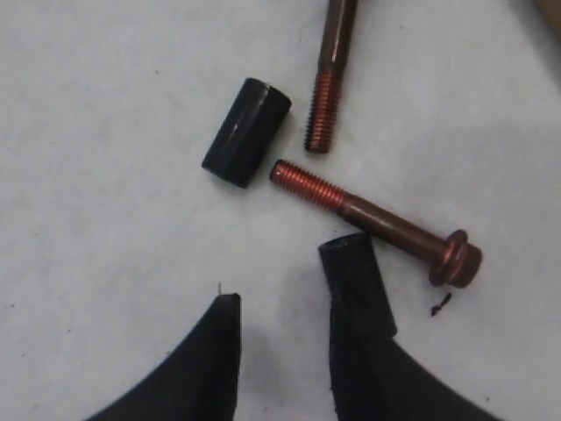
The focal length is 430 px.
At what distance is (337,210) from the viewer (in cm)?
14.4

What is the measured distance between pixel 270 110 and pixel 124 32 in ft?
0.206

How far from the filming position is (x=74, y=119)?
0.507ft

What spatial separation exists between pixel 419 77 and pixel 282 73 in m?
0.048

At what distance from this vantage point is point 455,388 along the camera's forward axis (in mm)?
151

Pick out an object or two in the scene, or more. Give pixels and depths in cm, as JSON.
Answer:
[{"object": "bolt", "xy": [385, 224], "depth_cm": 14.1}]

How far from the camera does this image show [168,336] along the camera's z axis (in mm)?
154

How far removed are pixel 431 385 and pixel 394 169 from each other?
3.57 inches

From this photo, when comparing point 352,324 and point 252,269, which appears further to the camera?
point 252,269

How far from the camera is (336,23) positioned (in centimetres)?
14.2

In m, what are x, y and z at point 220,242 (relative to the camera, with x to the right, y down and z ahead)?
(-0.023, 0.019, 0.153)

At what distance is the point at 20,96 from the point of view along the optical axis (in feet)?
0.509

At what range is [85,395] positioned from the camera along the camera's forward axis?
155mm

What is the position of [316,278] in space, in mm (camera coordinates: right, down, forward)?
(12, 31, 152)

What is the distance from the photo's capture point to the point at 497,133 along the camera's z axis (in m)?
0.150

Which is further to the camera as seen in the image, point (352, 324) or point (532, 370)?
point (532, 370)

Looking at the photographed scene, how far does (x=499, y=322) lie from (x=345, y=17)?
11.8 centimetres
